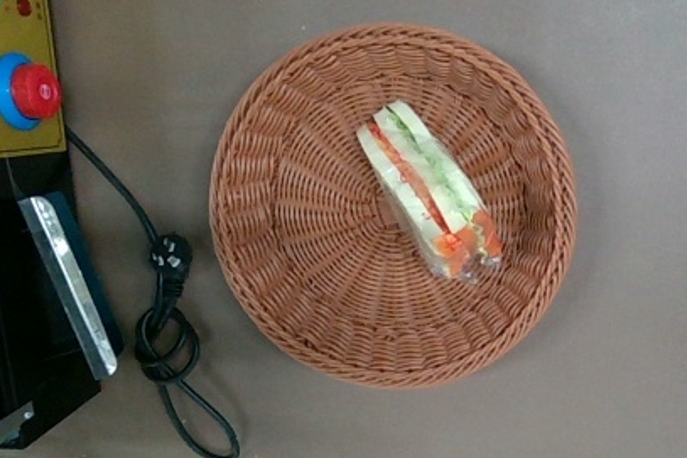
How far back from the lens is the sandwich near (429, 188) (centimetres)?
Estimated at 46.2 cm.
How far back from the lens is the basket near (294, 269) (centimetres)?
Estimated at 57.9 cm.
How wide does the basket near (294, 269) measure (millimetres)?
I'd estimate 293 mm.
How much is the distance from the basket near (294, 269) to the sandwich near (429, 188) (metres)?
About 0.177 m, straight-line.
